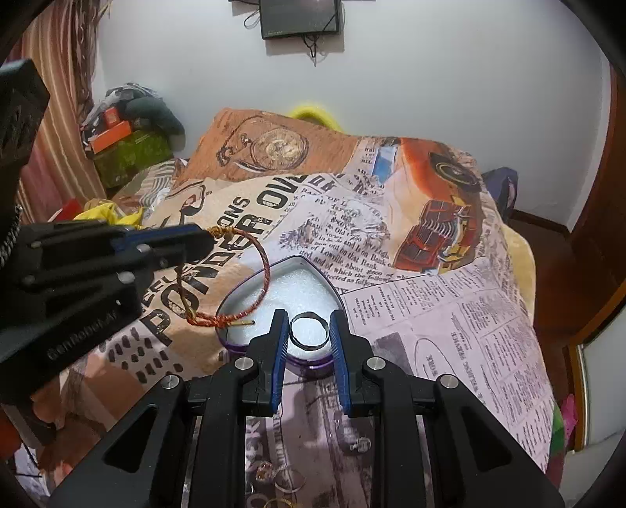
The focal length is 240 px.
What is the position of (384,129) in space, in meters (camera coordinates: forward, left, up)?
(1.120, -0.428, 0.696)

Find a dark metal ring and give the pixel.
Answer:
[309, 331]

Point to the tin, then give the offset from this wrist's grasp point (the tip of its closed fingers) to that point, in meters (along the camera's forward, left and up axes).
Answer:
(282, 291), offset (0.072, 0.020, 0.009)

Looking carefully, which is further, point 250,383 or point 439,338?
point 439,338

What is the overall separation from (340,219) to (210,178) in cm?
32.6

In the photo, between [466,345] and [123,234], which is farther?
[466,345]

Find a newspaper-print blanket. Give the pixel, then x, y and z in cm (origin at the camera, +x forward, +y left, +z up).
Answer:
(430,313), at (18.9, -11.1, -4.8)

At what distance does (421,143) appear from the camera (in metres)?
0.55

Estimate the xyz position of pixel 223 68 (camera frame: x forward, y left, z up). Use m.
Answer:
(1.014, 0.470, 1.100)

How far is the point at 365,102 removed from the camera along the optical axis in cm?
103.9

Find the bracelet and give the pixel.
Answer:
(266,270)

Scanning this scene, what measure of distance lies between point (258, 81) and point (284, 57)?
0.668 ft

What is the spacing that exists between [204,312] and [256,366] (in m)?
0.16

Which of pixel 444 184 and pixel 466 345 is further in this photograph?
pixel 444 184

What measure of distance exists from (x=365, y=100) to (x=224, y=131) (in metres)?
0.87

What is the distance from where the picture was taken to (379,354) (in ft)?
0.56

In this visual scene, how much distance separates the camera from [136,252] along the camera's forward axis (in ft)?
0.32

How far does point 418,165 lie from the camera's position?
0.48 metres

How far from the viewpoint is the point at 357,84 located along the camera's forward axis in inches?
38.48

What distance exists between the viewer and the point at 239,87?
1100 mm

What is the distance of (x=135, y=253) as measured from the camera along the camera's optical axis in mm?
97
